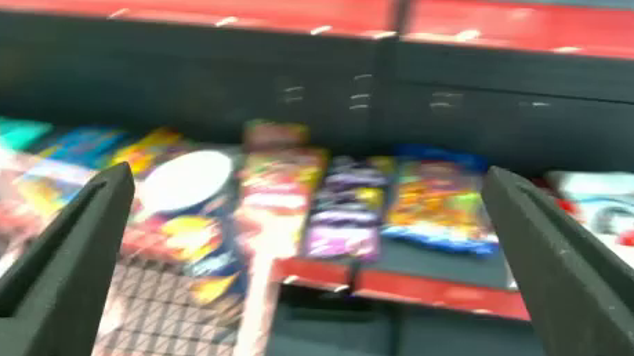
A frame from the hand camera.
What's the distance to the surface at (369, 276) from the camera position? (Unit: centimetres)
70.1 cm
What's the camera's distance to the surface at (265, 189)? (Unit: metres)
0.769 m
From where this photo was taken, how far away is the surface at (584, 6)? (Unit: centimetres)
42.2 cm
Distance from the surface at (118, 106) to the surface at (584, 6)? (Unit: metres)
0.826 m
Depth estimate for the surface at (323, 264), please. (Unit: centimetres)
70.3 cm
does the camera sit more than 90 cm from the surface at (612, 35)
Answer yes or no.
no
